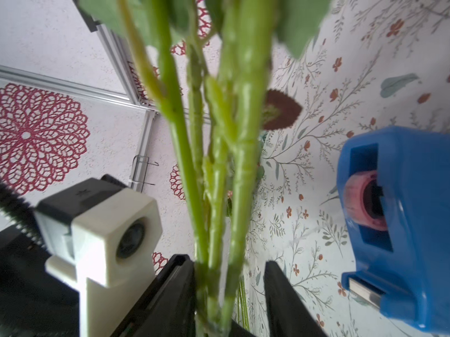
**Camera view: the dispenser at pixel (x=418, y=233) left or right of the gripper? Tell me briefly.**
Right, I think.

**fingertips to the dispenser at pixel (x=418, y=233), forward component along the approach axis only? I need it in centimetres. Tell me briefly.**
Looks like 1.8 centimetres.

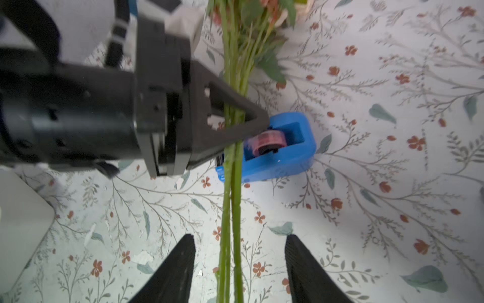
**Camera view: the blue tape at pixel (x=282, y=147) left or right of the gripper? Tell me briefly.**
Right, I think.

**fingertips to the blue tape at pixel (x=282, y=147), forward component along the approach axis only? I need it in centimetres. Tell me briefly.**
Looks like 9.6 centimetres.

